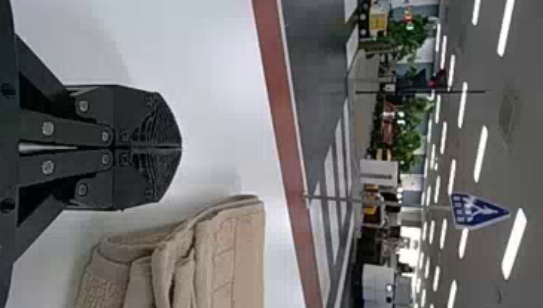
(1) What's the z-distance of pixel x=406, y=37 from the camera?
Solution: 813.8 cm
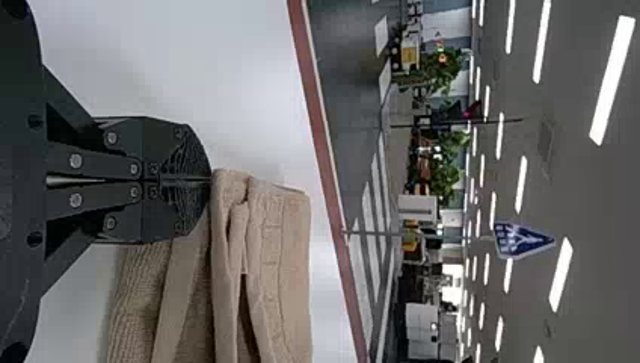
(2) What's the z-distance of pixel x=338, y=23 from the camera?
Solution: 376.7 cm
